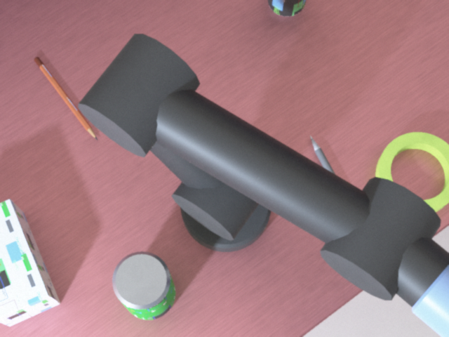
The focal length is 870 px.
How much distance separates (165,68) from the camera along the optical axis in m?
0.886

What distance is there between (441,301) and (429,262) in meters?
0.041

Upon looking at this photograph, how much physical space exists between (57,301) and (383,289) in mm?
421

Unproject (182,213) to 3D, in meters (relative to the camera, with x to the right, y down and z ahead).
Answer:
(-0.053, 0.056, 1.101)

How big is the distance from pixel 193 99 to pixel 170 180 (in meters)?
0.266

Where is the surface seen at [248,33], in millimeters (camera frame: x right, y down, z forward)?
(33, -186, 1203)

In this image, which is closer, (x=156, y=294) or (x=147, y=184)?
(x=156, y=294)

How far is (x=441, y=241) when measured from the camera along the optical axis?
6.109ft

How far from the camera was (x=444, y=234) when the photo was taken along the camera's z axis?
1866mm

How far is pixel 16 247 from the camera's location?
1.044m

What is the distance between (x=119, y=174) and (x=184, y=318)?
8.14 inches

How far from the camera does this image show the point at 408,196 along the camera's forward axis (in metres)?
0.887

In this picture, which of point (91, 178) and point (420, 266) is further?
point (91, 178)

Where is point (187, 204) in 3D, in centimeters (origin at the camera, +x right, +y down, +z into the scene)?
(-4.2, 4.1, 99.7)

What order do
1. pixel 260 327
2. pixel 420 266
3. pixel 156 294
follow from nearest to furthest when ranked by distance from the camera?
pixel 420 266
pixel 156 294
pixel 260 327

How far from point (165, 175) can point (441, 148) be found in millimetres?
361

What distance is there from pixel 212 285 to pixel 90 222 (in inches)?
6.99

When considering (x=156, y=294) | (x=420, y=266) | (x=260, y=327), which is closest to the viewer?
(x=420, y=266)

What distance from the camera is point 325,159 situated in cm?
114.4

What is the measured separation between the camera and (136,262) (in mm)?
994

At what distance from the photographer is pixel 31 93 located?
1.178 m

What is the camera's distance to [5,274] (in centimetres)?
103.6

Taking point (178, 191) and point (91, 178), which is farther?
point (91, 178)
